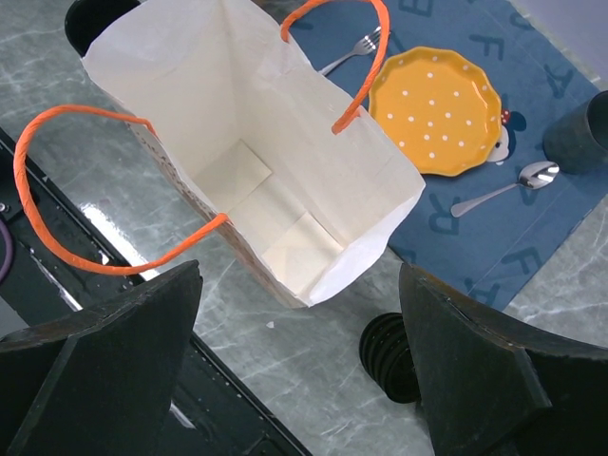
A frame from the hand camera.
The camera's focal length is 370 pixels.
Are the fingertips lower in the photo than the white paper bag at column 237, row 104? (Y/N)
Y.
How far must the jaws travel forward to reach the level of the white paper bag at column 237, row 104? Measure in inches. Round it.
Around 11 in forward.
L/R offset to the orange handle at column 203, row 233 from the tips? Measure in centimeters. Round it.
It's 5 cm to the left.
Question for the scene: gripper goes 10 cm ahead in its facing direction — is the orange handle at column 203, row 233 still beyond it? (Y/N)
N
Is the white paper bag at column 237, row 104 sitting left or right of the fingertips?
From what I can see, left.
